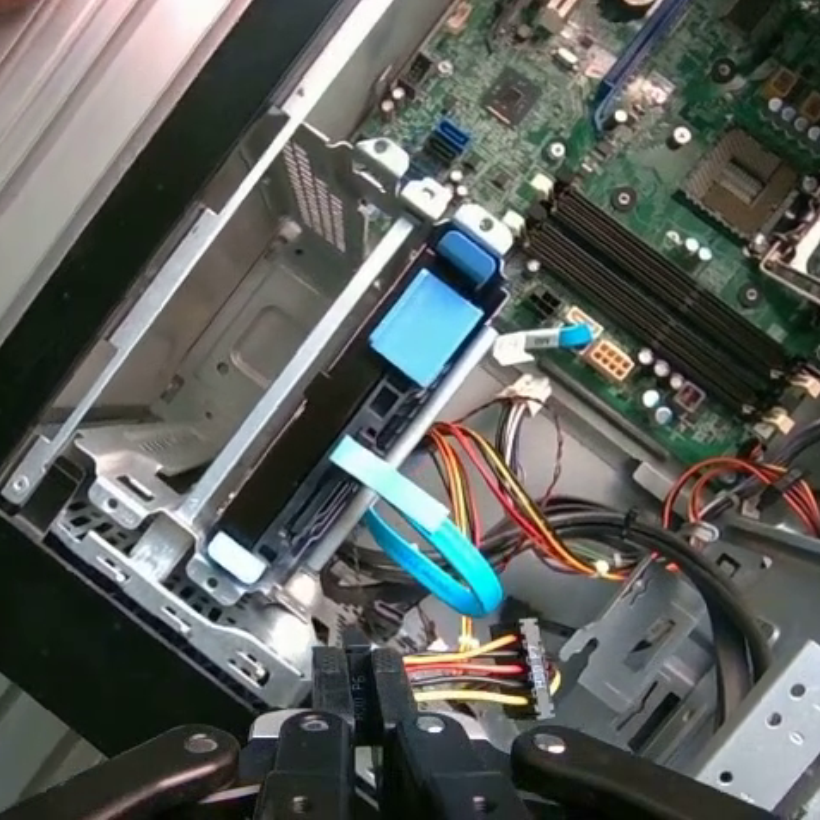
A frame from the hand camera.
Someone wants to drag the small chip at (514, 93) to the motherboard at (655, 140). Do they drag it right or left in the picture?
right
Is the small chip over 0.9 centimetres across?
yes
